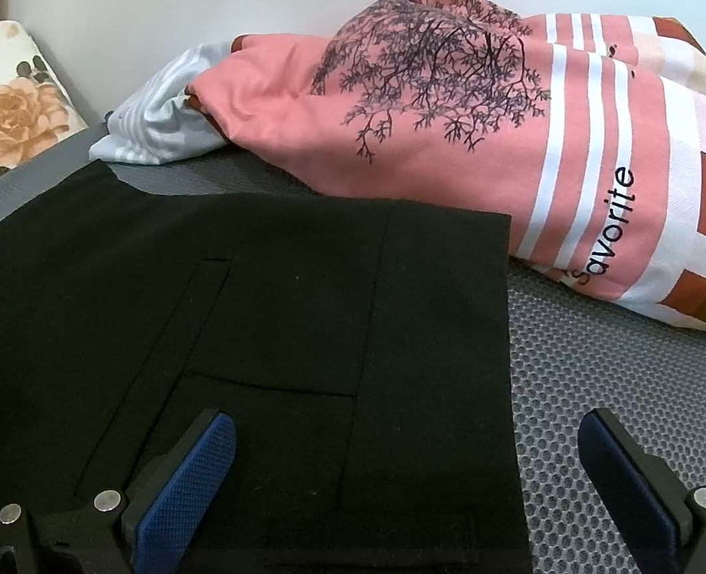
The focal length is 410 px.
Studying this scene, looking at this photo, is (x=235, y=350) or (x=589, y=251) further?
(x=589, y=251)

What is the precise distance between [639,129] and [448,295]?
0.16 metres

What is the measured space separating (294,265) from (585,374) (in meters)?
0.15

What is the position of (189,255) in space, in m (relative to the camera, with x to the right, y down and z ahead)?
(-0.074, -0.014, 0.172)

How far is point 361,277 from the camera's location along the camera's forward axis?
144mm

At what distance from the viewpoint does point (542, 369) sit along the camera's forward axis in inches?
6.98

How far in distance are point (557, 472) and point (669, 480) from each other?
0.08 metres

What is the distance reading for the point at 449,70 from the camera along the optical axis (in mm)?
219

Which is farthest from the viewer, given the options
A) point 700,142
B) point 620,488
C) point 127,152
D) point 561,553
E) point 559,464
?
point 127,152

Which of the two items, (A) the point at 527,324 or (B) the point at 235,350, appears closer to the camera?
(B) the point at 235,350

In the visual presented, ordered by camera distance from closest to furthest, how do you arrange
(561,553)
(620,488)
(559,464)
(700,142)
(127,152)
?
1. (620,488)
2. (561,553)
3. (559,464)
4. (700,142)
5. (127,152)

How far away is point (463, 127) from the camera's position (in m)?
0.20

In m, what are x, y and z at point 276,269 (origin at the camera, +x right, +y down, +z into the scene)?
(-0.030, -0.007, 0.157)

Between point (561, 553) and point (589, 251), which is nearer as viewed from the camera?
point (561, 553)

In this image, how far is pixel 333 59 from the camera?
260mm

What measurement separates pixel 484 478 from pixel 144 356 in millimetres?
124

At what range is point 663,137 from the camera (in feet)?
0.55

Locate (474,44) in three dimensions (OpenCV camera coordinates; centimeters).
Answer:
(7.0, -15.0, 21.0)

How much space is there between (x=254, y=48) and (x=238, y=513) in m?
0.32

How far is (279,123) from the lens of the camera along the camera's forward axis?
0.821 feet

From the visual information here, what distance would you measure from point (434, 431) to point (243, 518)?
2.28 inches

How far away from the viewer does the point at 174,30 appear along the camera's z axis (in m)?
0.39

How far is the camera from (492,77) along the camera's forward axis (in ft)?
0.69
